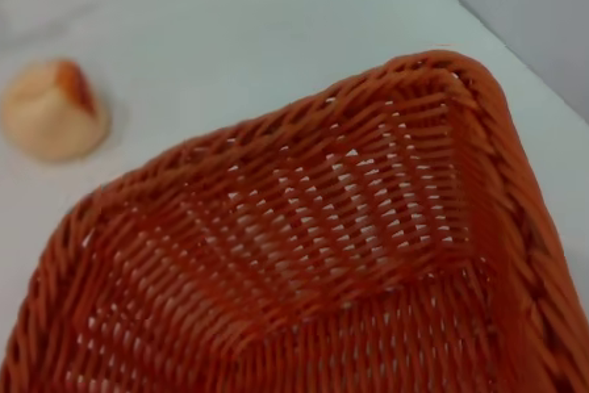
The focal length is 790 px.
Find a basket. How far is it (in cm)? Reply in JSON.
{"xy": [322, 293], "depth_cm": 36.0}
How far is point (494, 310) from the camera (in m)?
0.347
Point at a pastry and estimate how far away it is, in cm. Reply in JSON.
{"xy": [49, 111], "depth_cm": 42.7}
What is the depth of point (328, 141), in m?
0.325
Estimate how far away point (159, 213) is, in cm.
32.1
